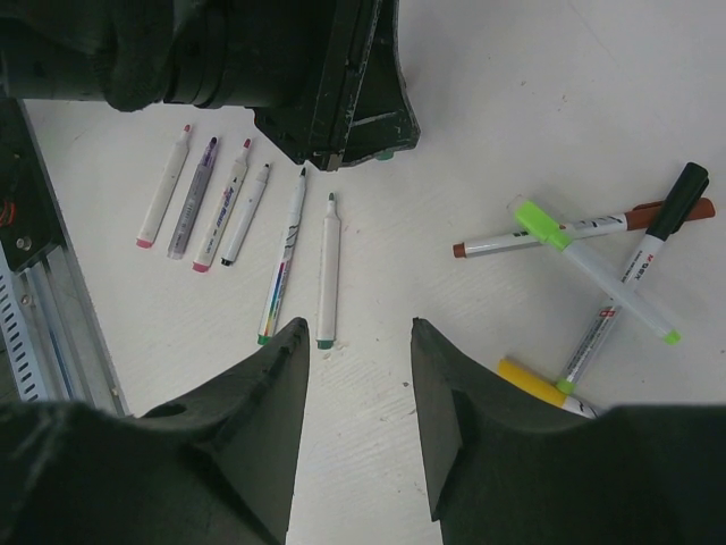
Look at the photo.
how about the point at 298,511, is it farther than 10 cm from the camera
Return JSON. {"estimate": true}
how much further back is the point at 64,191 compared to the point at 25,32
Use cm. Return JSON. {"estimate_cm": 30.1}
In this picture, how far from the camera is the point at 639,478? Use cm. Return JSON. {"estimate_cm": 3.3}
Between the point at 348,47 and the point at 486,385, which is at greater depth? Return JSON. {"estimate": "point at 348,47"}
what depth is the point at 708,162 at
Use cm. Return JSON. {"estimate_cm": 24.5}
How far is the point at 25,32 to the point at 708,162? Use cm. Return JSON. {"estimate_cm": 31.3}
